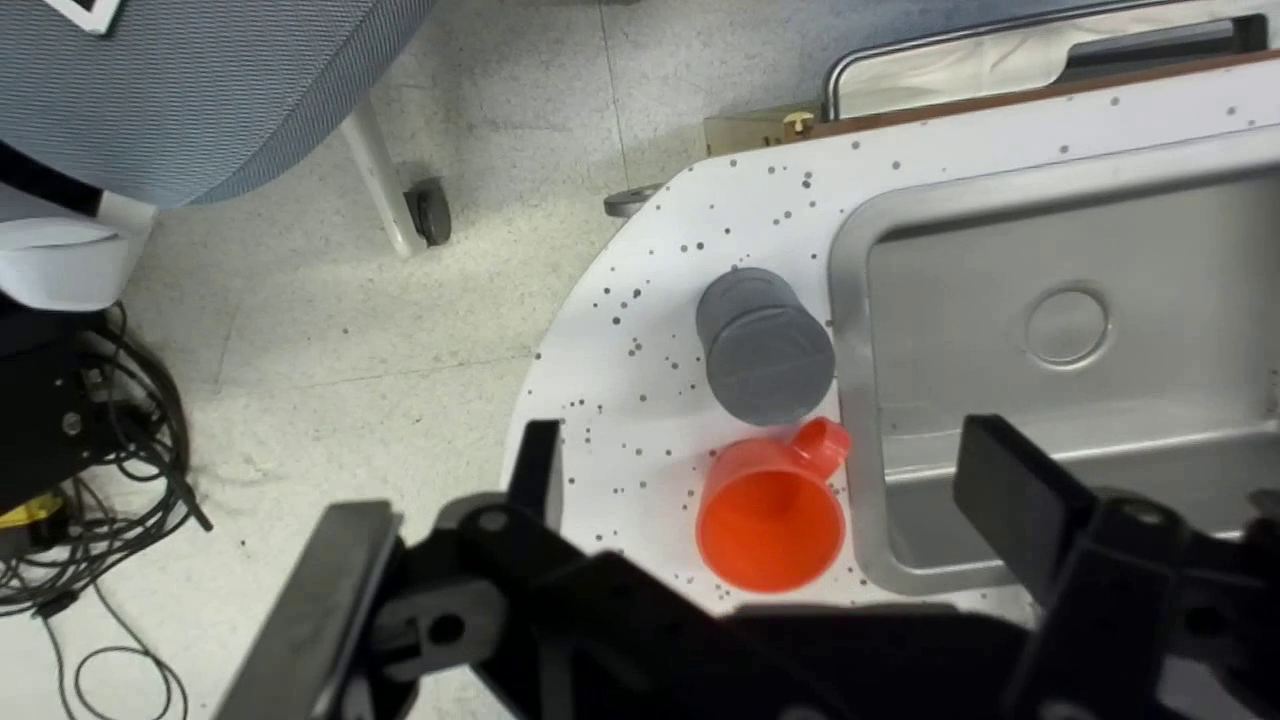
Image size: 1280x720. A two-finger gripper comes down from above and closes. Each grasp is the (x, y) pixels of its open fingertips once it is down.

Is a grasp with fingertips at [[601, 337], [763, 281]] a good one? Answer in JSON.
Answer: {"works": false, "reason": "finger_hits_object"}

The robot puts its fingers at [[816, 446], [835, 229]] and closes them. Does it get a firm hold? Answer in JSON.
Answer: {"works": false, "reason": "blocked"}

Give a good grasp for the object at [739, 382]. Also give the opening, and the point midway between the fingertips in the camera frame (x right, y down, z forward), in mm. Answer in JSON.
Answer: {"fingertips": [[680, 355], [851, 318]], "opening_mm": 64, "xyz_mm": [47, -9, 274]}

